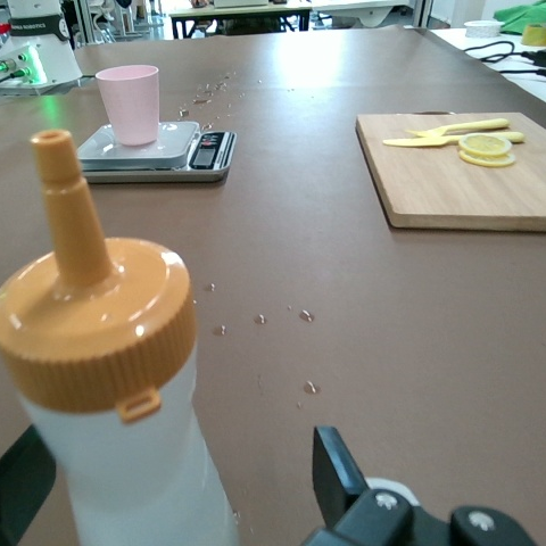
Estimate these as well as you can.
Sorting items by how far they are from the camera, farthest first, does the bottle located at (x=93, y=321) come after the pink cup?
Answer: yes
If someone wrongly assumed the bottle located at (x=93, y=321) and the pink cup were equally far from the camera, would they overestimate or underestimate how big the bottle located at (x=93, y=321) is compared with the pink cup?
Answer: overestimate
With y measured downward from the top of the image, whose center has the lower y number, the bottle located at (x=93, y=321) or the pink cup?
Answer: the pink cup
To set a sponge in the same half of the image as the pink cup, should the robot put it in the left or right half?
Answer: left
